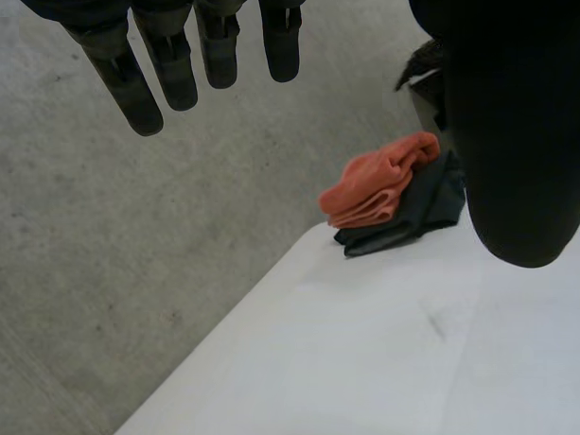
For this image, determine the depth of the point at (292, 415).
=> 0.387 metres
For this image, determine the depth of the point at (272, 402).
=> 0.427 metres
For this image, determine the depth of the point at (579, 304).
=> 0.304 metres
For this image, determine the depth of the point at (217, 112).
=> 0.916 metres
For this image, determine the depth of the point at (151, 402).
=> 0.627 metres
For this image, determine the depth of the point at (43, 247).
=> 0.609 metres
